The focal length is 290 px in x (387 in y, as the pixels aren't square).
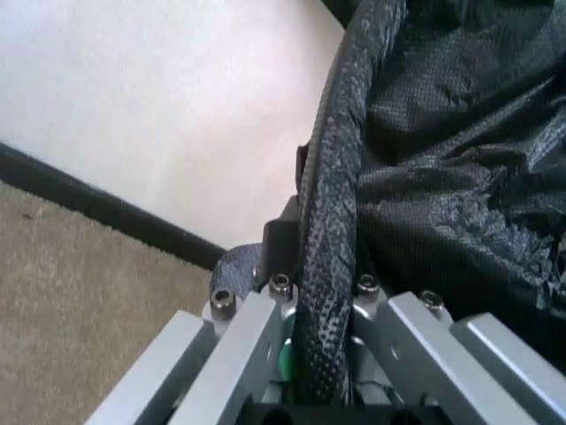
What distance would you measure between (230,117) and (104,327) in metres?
0.284

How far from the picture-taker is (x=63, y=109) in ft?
1.153

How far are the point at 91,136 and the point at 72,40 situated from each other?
0.318ft

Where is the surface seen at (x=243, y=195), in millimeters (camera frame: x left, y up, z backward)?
(60, 23, -460)

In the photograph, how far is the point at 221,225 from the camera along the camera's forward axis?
1.625 feet

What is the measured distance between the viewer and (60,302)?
381 millimetres

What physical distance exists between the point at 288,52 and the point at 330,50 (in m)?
0.050

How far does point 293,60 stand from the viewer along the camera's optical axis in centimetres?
34.3

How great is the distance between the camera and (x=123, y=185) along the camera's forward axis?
42.7cm

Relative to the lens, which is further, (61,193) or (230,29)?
(61,193)

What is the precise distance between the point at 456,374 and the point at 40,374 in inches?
17.43

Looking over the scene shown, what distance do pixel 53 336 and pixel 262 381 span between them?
411 mm

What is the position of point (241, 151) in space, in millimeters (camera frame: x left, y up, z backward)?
(57, 68, -413)

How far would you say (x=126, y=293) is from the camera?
440mm

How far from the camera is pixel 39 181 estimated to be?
40.1 cm

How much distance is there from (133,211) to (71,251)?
9.3 centimetres

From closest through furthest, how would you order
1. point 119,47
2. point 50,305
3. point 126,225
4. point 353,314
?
point 353,314 → point 119,47 → point 50,305 → point 126,225

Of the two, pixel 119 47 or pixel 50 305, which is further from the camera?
pixel 50 305

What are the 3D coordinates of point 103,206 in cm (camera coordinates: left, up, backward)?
(27.7, 0.9, -44.2)

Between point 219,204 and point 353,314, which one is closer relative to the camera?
point 353,314

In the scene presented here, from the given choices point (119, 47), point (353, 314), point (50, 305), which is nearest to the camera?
point (353, 314)

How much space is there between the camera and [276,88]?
0.363 m

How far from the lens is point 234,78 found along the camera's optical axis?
1.147ft
